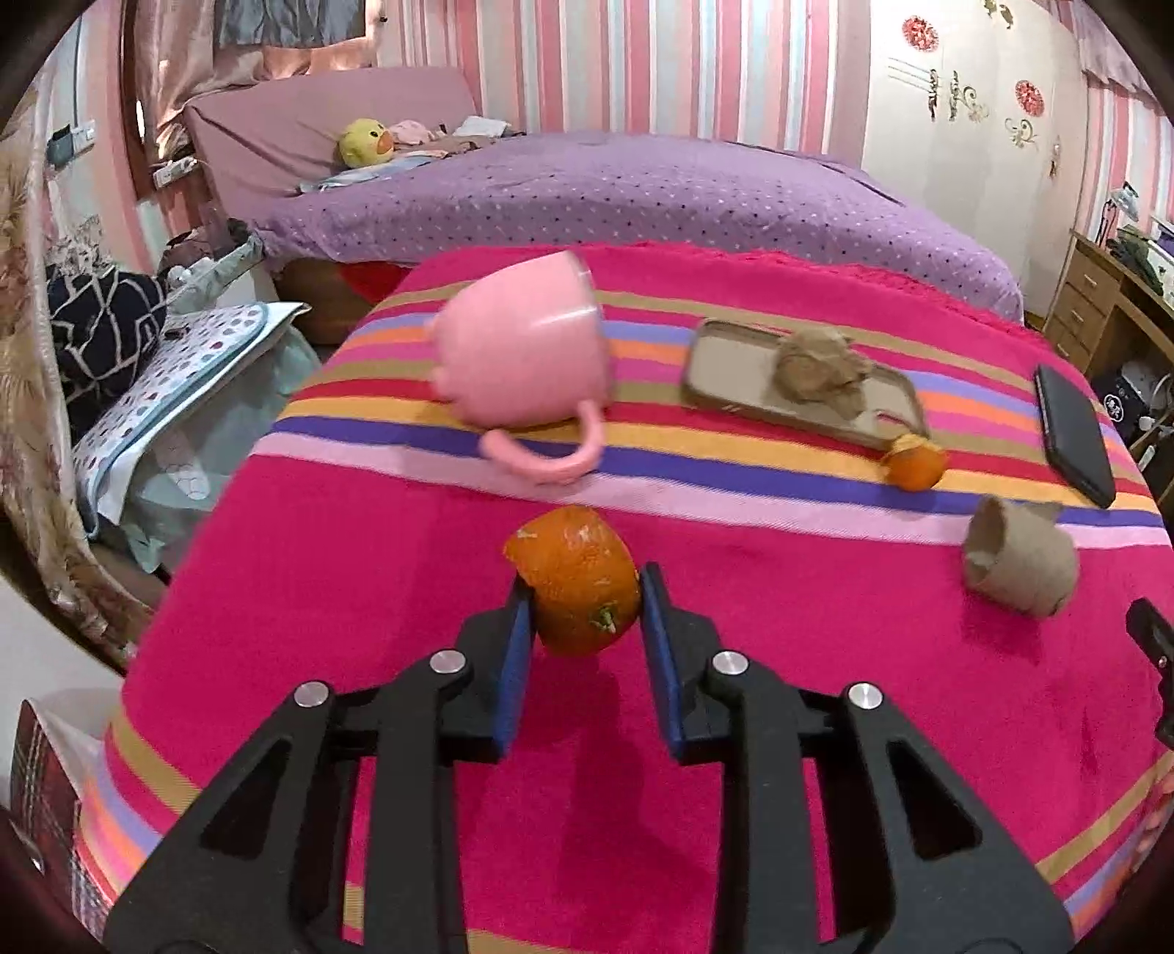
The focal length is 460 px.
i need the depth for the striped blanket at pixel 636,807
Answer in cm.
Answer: About 10.4 centimeters
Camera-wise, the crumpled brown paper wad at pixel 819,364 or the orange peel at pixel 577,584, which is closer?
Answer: The orange peel
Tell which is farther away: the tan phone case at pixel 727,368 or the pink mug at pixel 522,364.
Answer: The tan phone case
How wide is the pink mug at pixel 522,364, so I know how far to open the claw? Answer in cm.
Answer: About 7.4 centimeters
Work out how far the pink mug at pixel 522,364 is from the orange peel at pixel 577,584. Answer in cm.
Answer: About 10.7 centimeters
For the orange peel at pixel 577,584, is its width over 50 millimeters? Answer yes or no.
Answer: No
